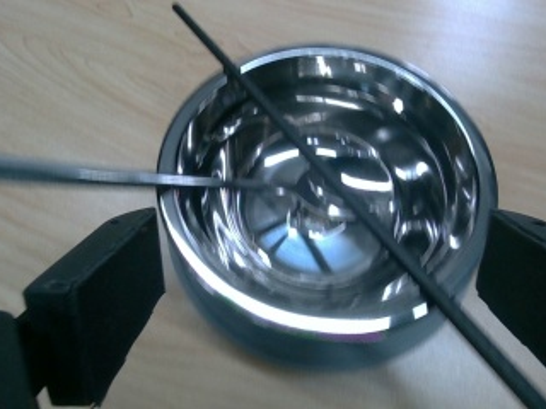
What's the camera depth reading for point column 200, row 140?
Answer: around 16.6 cm
What's the depth of point column 48, row 212 in this frame?
Answer: around 20.0 cm
i need the depth for point column 485, row 135
Answer: around 21.5 cm
So which is further, point column 7, row 220 or point column 512, row 84?
Answer: point column 512, row 84
Depth reading at point column 72, row 365?
Answer: around 6.5 cm
Is point column 0, row 145 less than 13 cm away from where the picture was taken? Yes or no?
Answer: no
